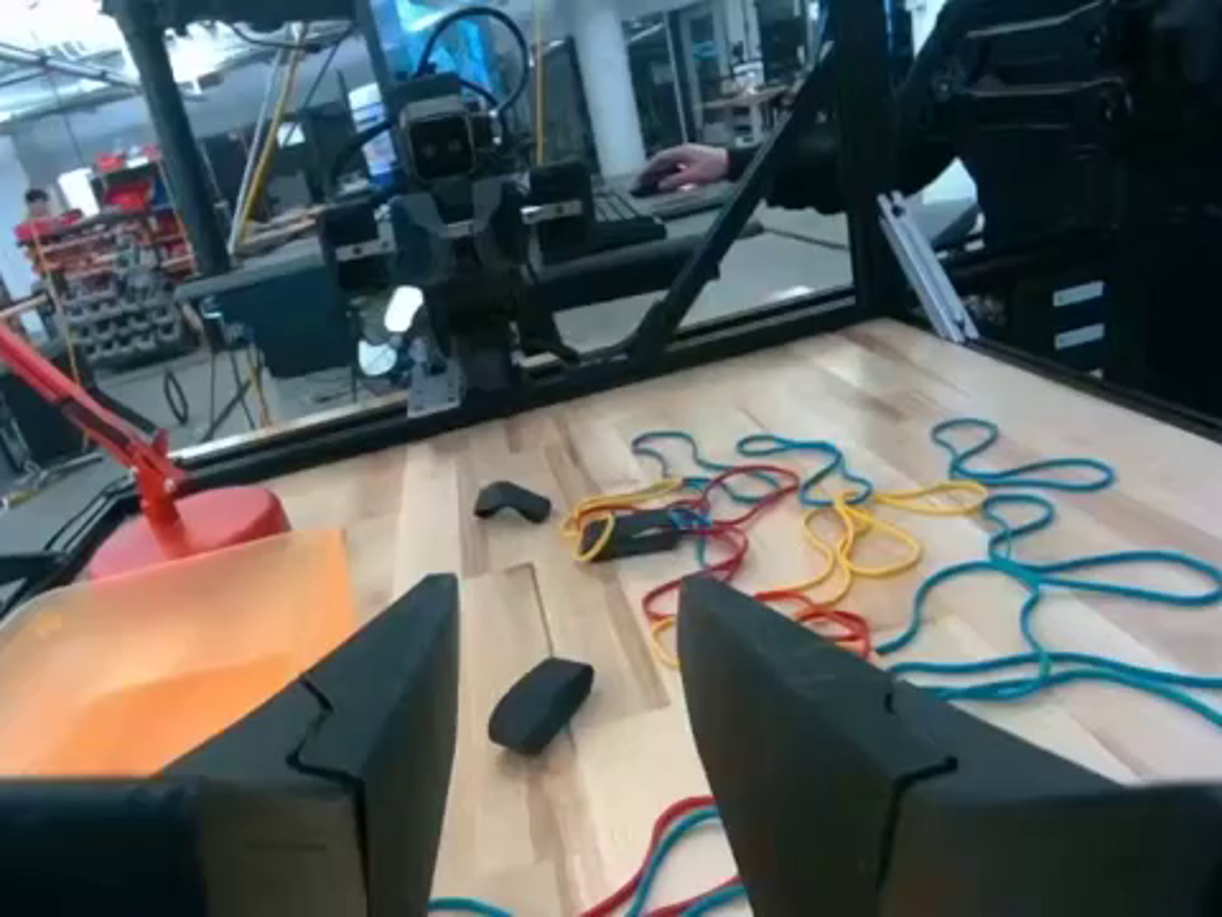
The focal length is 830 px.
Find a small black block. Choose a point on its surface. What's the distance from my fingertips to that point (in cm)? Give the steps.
Where the fingertips would meet: at (572, 610), depth ≈ 11.0 cm
Small black block: at (535, 709), depth ≈ 29.9 cm
Forward = object depth - fingertip depth = 29.9 - 11.0 = 18.9 cm
Right of the fingertips ≈ 0.4 cm
Down from the fingertips ≈ 6.9 cm
Straight-line distance = √(forward² + right² + down²) = √(18.9² + 0.4² + 6.9²) = 20.1 cm
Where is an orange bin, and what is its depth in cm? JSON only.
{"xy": [136, 658], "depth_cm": 39.4}
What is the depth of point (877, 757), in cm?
6.1
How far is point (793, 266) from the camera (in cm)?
67.2
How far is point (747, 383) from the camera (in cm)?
50.6
